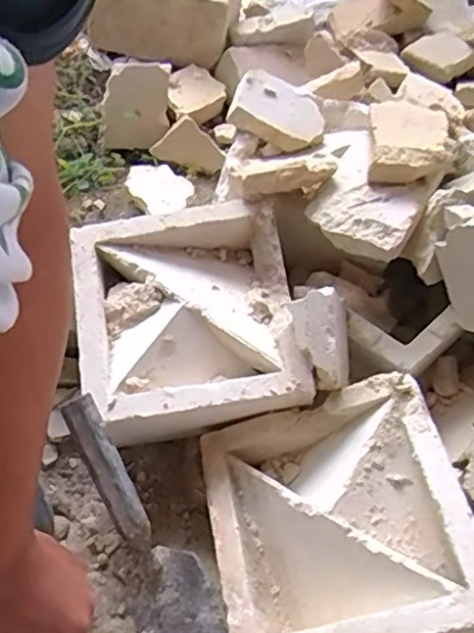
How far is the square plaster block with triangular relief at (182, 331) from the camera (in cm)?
59.2
